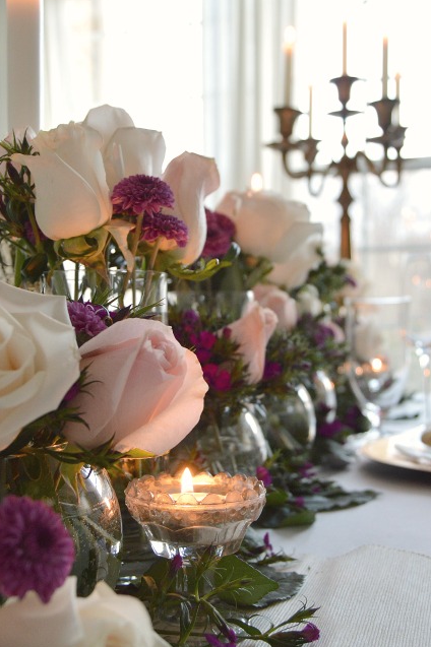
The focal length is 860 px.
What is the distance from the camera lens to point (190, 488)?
1.86ft

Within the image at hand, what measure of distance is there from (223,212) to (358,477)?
15.3 inches

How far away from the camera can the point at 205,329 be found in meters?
0.84

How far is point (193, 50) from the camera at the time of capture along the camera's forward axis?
4.44m

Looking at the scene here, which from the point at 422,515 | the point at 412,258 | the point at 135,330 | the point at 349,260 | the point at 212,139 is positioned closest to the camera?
the point at 135,330

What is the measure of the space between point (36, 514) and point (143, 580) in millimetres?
234

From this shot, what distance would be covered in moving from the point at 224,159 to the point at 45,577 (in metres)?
3.92

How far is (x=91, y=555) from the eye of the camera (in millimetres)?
473

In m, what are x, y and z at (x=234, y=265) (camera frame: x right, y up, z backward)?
(0.02, 0.07, -1.06)

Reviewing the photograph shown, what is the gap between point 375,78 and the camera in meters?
4.08

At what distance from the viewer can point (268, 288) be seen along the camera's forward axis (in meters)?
1.13

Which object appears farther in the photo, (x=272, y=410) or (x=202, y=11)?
(x=202, y=11)

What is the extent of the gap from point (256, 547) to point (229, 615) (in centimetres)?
16

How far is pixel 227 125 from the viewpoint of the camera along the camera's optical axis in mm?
4128

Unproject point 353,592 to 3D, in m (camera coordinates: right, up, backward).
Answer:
(0.10, -0.20, -0.62)

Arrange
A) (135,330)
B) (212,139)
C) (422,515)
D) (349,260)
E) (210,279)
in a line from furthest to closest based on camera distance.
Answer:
(212,139) > (349,260) > (210,279) > (422,515) > (135,330)

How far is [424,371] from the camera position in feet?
4.89

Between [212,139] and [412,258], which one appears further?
[212,139]

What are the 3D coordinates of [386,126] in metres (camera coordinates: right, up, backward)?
(0.38, 0.44, -1.93)

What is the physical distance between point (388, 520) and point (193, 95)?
12.5ft

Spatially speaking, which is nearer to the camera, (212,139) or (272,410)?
(272,410)

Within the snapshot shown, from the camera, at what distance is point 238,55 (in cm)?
408

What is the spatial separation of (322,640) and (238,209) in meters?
0.67
